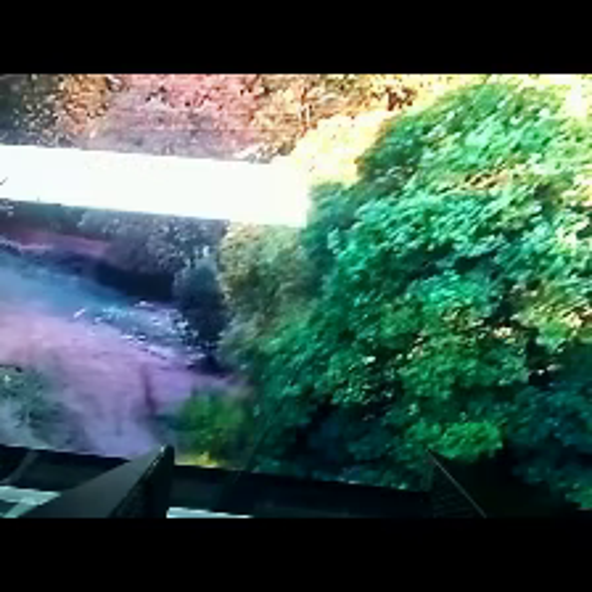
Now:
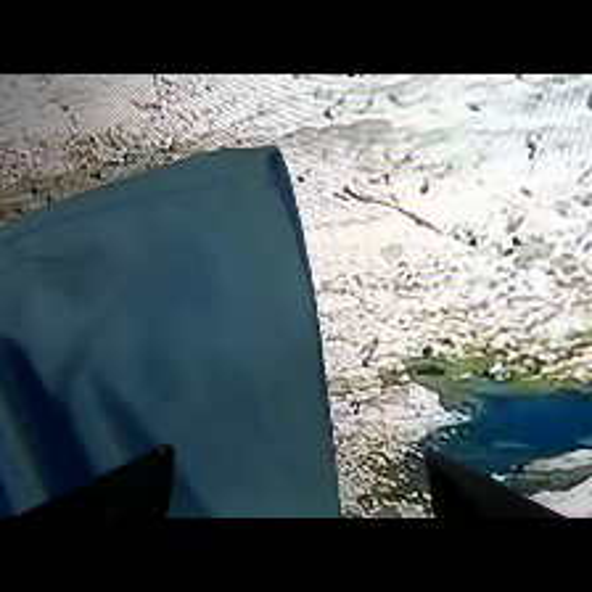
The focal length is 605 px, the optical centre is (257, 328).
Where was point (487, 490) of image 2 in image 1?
on the gripper
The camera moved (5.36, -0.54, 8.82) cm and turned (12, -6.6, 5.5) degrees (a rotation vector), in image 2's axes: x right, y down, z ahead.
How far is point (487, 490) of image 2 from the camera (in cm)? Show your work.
Same point in image 1: it moves with the camera, so can't triangulate
Depth ≈ 15.5 cm
